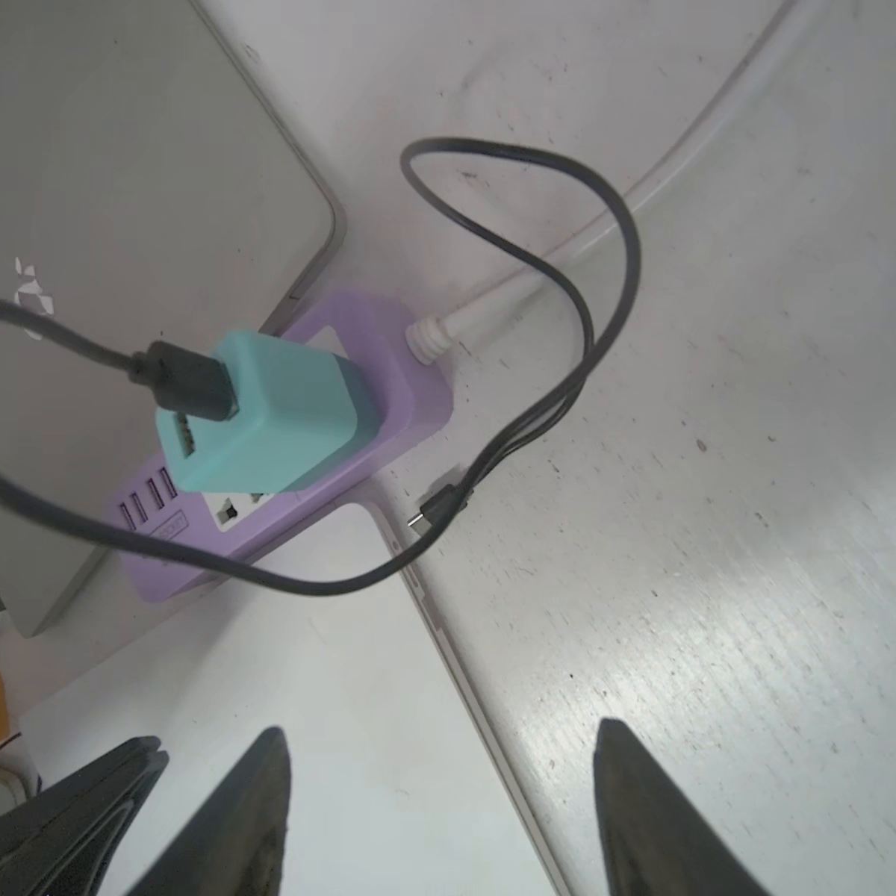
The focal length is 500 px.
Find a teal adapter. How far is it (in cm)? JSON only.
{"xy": [304, 421], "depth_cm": 12.9}
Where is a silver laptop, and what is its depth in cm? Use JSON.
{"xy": [130, 203], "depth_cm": 21.5}
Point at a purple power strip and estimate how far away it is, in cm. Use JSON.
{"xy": [354, 325], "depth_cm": 15.8}
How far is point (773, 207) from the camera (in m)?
0.131
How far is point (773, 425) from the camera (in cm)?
13.4
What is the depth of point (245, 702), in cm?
21.8
